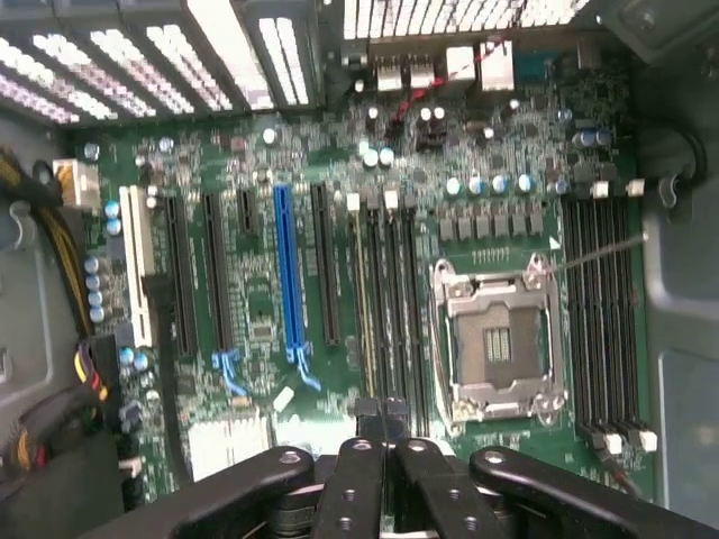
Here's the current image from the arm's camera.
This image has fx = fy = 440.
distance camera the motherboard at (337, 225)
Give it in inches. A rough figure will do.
Around 10 in
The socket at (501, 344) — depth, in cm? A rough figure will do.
Around 26 cm
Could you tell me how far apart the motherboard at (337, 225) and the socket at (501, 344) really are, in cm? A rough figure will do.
Around 12 cm
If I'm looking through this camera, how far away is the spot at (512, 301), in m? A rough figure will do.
Around 0.25 m
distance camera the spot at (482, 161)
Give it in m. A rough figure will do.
Around 0.25 m
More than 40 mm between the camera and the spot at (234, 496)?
Yes
